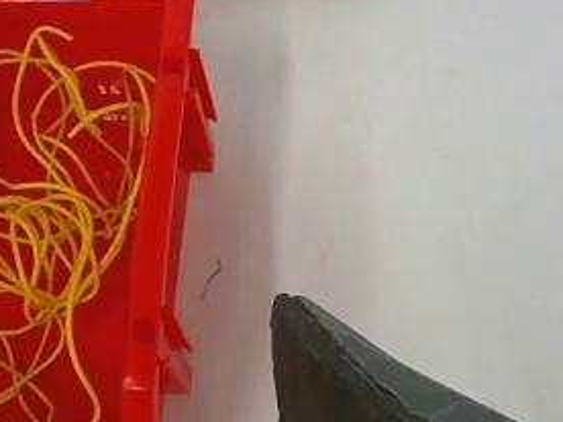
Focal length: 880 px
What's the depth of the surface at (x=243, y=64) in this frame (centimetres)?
About 37.3 centimetres
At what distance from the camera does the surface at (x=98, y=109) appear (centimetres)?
About 30.9 centimetres
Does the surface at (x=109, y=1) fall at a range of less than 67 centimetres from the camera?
Yes
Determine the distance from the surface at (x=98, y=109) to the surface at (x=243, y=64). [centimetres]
About 8.4 centimetres
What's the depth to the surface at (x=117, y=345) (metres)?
About 0.315 metres
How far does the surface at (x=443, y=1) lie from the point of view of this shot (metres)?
About 0.379 metres
